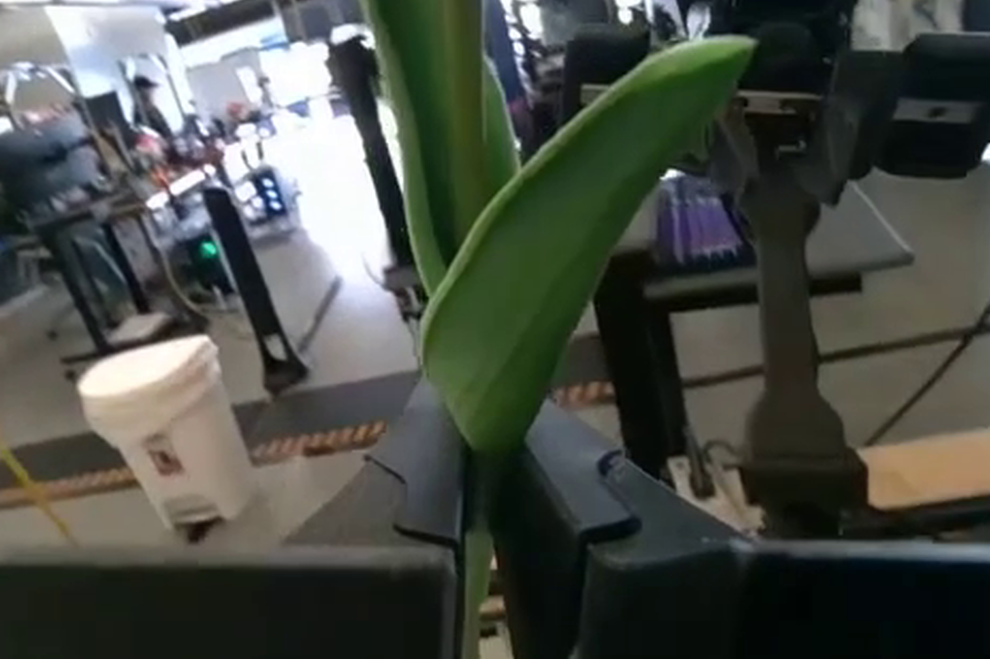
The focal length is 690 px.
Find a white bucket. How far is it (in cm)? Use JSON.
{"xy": [158, 427], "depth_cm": 223.1}
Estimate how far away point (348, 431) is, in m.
2.732
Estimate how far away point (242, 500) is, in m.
2.456
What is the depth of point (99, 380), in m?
2.292
